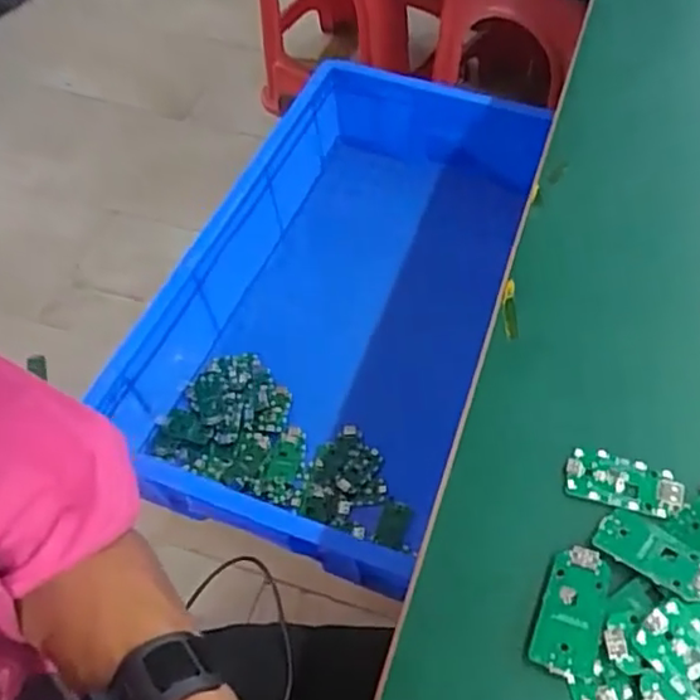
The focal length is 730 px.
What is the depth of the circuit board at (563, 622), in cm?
37.7
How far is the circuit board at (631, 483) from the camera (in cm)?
42.0
